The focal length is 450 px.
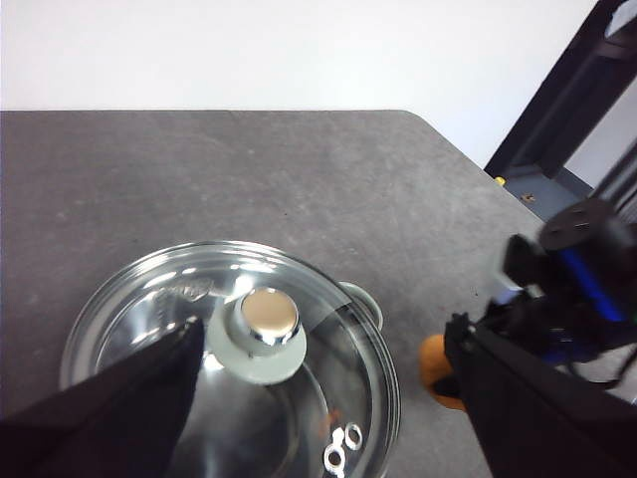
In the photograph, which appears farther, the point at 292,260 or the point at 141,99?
the point at 141,99

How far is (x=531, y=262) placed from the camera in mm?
372

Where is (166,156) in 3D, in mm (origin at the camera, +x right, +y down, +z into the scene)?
(-245, -127, 697)

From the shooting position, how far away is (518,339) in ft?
1.24

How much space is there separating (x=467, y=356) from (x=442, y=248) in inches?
27.06

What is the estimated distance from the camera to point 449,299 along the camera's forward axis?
69.1 centimetres

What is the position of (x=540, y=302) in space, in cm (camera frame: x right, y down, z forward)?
(17.3, 5.1, 36.6)

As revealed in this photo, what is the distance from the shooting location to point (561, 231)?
0.35m

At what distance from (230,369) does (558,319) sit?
0.821 feet

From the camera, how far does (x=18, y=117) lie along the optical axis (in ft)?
2.11

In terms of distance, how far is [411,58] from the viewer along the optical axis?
106.6 centimetres

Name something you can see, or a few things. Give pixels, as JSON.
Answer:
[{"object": "domed glass lid", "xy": [234, 349]}]

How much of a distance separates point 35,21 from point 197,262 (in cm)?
44.8

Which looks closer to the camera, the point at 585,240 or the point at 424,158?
the point at 585,240

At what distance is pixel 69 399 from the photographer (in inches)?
3.34

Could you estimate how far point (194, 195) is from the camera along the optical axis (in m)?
0.66

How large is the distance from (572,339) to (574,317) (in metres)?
0.02

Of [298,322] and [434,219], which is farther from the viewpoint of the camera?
[434,219]
